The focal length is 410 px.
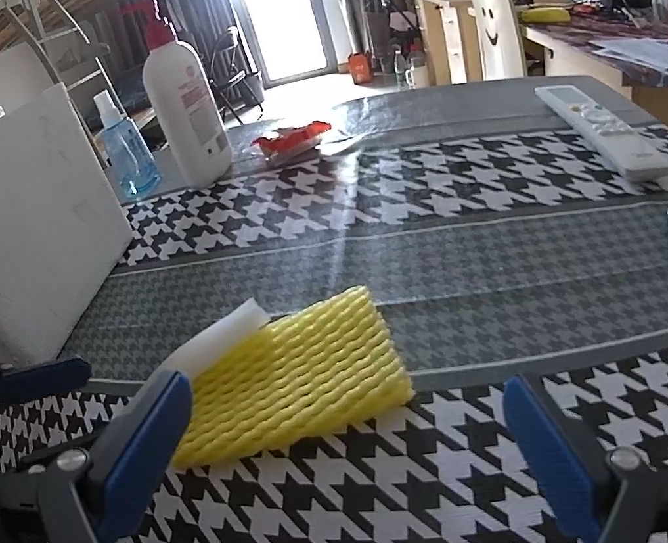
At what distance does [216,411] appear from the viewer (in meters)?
0.167

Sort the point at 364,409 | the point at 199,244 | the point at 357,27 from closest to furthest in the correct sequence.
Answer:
the point at 364,409 < the point at 199,244 < the point at 357,27

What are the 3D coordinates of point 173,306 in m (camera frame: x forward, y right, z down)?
(0.253, -0.107, 0.023)

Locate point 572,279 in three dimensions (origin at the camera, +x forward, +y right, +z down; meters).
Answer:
(0.187, 0.126, 0.005)

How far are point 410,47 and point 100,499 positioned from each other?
10.302ft

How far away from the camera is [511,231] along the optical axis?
22.7cm

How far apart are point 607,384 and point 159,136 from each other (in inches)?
131.12

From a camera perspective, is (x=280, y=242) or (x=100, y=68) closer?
(x=280, y=242)

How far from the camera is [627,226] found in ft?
0.663

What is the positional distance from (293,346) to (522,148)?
248 millimetres

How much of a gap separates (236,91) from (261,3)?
1.045 meters

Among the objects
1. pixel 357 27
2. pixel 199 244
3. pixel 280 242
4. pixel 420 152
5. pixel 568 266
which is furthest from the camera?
pixel 357 27

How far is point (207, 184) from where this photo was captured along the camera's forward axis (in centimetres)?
38.0

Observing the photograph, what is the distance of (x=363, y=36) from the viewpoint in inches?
124.85

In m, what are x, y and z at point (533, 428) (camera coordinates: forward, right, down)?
(0.087, 0.050, 0.040)

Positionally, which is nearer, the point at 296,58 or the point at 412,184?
the point at 412,184

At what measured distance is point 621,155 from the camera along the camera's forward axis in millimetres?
230

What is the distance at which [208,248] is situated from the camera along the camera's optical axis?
0.964ft

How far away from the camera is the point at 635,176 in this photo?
223mm

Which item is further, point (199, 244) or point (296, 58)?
point (296, 58)

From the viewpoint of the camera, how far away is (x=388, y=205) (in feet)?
0.911

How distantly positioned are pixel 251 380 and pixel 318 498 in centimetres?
6.2

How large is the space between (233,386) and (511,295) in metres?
0.143
